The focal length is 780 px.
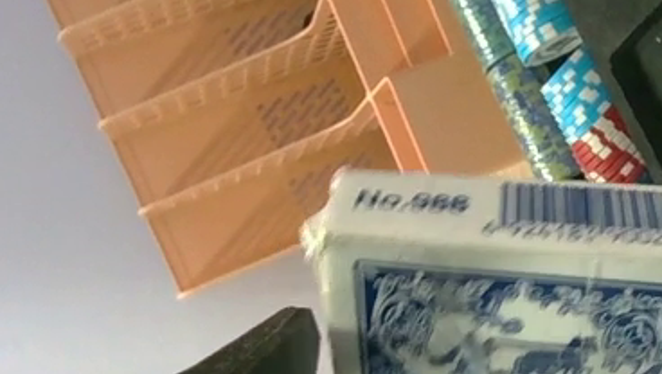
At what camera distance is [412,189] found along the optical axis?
132 millimetres

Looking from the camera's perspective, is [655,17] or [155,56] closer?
[655,17]

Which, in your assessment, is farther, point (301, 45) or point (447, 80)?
point (301, 45)

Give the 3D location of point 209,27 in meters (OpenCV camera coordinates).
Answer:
(-0.109, -0.150, 0.801)

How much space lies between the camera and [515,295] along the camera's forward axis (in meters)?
0.124

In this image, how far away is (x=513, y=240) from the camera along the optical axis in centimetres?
12.0

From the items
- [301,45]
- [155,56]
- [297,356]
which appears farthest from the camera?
[155,56]

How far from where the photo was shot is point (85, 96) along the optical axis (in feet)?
2.745

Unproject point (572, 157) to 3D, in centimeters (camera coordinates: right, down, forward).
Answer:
(11.7, -1.5, 36.8)

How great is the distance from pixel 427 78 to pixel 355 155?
0.309m

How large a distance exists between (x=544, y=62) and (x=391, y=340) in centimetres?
24.6

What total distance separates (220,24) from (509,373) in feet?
2.313

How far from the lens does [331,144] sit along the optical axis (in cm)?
80.7

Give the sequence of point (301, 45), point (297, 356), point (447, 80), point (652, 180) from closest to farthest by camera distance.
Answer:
point (297, 356), point (652, 180), point (447, 80), point (301, 45)

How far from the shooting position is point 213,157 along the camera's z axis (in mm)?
796

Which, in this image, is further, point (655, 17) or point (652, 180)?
point (652, 180)

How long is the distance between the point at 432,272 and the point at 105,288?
0.731m

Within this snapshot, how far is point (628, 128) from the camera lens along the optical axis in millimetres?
314

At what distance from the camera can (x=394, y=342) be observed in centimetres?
13.7

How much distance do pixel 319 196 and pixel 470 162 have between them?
1.025ft

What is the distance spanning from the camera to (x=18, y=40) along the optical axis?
0.838 m

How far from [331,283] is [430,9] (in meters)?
0.428

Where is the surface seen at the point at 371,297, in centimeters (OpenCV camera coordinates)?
(0.7, 1.9, 13.2)
